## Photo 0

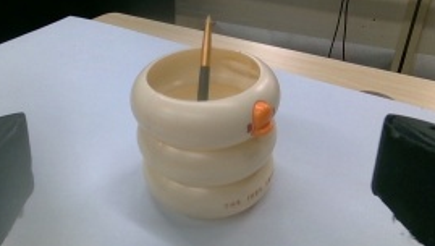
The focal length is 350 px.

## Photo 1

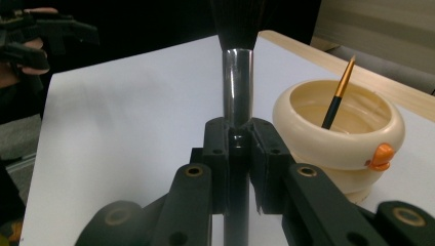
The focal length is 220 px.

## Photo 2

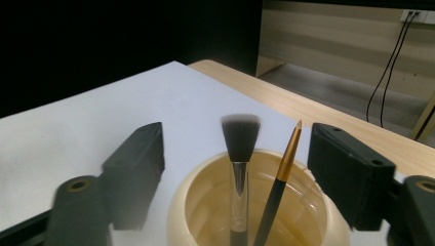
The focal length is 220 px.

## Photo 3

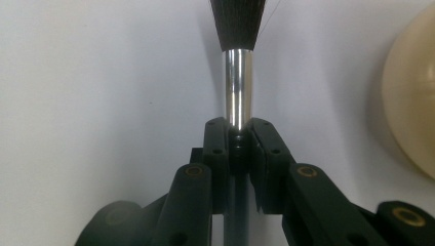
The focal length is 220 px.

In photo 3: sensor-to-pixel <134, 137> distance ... 133 millimeters
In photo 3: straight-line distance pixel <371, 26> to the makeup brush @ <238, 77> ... 98 millimeters
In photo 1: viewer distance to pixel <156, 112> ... 362 millimeters
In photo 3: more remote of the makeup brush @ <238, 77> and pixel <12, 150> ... pixel <12, 150>
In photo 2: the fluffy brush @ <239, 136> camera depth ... 133 millimeters
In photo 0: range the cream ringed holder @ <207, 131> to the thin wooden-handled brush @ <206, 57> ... 75 millimeters
